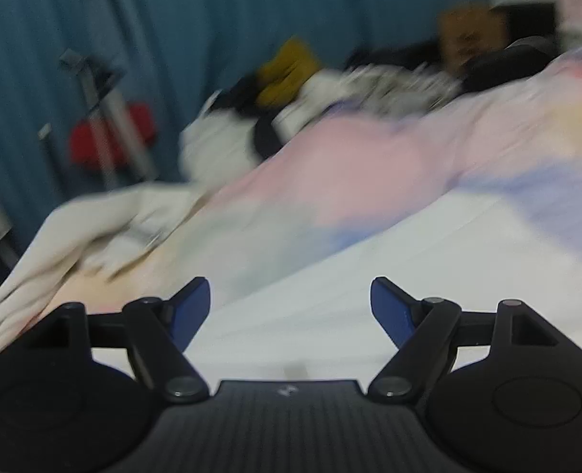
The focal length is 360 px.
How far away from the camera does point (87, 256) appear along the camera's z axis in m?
0.58

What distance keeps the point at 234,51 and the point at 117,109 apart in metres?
0.56

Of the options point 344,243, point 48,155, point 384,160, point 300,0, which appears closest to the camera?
point 344,243

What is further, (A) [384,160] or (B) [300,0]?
(B) [300,0]

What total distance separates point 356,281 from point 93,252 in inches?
19.43

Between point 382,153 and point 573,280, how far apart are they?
309mm

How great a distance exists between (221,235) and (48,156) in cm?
98.7

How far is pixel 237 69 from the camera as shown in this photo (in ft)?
4.65

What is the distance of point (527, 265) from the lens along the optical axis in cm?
26.9

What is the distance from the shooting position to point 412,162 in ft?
1.45

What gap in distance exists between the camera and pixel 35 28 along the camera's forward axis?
1.13 meters

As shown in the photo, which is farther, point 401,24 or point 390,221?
point 401,24

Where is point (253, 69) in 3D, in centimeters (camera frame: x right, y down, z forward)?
(-16.4, -72.1, 141.8)

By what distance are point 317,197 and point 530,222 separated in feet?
0.85

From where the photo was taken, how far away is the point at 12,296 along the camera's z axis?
45.8 centimetres

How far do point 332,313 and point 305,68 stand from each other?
0.99 meters

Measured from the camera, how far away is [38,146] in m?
1.39

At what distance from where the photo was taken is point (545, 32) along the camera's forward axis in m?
0.96

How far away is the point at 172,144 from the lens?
59.56 inches

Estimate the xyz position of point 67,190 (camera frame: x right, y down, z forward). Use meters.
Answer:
(-0.835, -0.154, 1.139)

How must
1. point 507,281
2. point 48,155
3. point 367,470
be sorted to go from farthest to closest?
point 48,155
point 507,281
point 367,470

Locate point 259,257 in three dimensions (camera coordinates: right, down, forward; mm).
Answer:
(-37, 25, 424)

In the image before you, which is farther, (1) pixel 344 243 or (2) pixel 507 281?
(1) pixel 344 243
